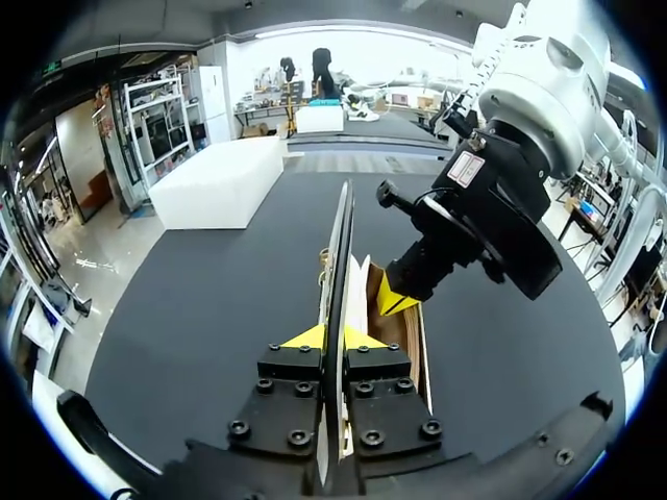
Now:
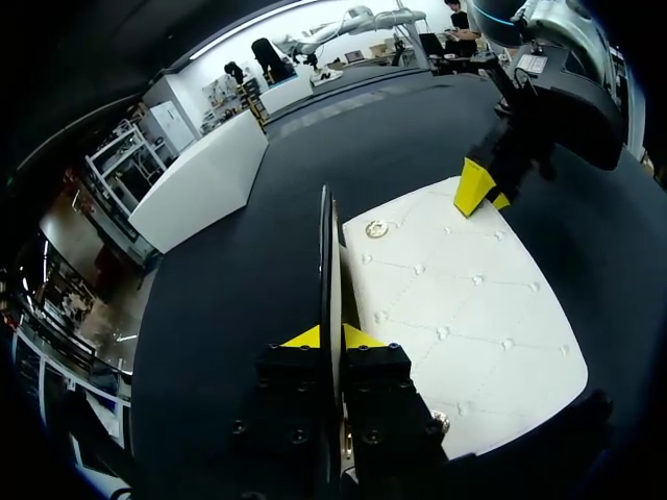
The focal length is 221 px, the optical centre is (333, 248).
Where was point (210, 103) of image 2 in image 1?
[253, 86]
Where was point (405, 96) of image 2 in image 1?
[411, 177]
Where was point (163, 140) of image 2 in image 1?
[197, 101]
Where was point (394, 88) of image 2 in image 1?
[407, 161]
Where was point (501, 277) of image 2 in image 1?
hidden
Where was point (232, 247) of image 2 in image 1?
[225, 259]
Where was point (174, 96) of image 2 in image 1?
[225, 64]
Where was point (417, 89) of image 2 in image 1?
[426, 172]
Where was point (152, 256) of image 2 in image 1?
[143, 205]
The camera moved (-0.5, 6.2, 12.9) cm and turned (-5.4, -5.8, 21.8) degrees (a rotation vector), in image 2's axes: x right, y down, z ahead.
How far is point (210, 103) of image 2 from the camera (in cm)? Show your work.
In image 1: (253, 86)
Lens distortion: too large to triangulate
Depth by eye ≈ 371.3 cm
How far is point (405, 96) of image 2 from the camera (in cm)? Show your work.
In image 1: (411, 177)
Lens distortion: too large to triangulate
Depth by eye ≈ 57.0 cm
